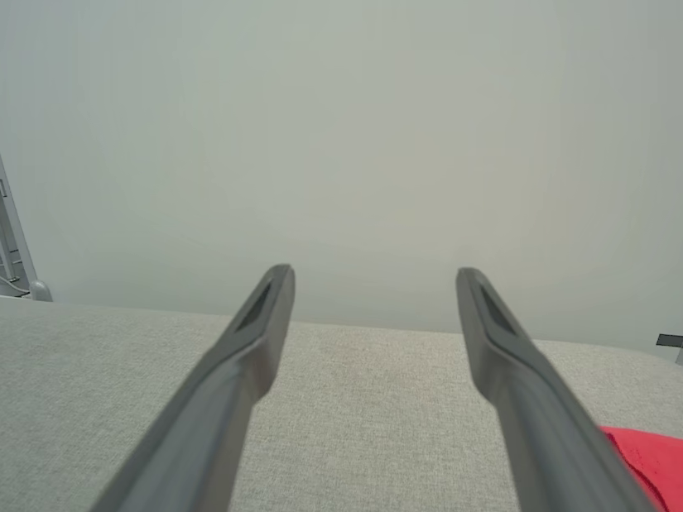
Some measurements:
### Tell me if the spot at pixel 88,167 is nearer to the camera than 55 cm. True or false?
False.

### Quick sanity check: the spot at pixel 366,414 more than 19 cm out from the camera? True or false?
True.

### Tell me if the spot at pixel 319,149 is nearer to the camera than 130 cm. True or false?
True.

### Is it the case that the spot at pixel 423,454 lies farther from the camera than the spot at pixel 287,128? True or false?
False.

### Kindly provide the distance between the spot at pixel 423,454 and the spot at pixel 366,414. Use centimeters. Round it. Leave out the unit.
6

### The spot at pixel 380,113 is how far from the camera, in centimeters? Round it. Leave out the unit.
57

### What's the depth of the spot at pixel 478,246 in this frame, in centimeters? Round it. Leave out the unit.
60

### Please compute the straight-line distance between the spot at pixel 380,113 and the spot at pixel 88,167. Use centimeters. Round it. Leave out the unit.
53

